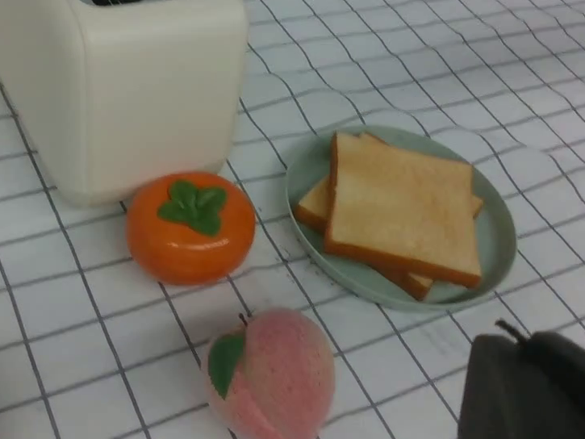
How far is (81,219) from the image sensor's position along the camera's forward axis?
0.518 metres

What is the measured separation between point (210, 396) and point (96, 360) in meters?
0.089

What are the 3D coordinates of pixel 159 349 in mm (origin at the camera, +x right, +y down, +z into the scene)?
(-86, 84, 469)

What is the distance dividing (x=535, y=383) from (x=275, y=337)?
1.040 ft

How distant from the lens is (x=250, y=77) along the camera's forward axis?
687 millimetres

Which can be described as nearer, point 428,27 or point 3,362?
point 3,362

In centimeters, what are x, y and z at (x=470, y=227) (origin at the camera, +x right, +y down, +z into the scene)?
(13.3, 0.6, 56.1)

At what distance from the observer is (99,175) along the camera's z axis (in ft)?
1.548

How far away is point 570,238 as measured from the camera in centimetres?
63.7

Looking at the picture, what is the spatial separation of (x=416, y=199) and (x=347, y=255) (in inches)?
2.98

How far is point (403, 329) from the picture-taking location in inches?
21.26

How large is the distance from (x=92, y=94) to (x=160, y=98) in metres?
0.047

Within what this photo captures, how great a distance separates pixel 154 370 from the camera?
45.8cm

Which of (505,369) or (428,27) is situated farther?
(428,27)

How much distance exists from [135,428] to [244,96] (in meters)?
0.336

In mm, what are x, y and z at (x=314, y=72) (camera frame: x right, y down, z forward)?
(21, -145, 715)

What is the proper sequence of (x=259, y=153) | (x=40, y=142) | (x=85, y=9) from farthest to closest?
(x=259, y=153) > (x=40, y=142) > (x=85, y=9)

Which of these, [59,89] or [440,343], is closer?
[59,89]

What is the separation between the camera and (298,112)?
66.7 centimetres

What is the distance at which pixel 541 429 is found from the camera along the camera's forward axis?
9.2 centimetres

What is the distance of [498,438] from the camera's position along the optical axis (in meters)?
0.101

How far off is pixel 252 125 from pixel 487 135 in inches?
9.05

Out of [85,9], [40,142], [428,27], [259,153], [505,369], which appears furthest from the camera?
[428,27]
